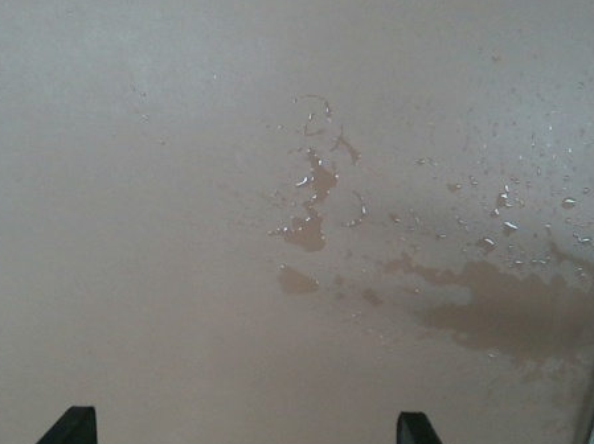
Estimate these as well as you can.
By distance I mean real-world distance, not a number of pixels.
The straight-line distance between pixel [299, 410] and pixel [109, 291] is twenty-eight centimetres.
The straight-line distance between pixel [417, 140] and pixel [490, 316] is twenty-three centimetres.
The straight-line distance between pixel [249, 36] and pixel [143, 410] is forty-seven centimetres.
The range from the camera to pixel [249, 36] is fifty-six centimetres.
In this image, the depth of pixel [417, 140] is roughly fifty-nine centimetres.
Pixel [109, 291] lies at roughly sixty-one centimetres from the camera.
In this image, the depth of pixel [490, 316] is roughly sixty-two centimetres.
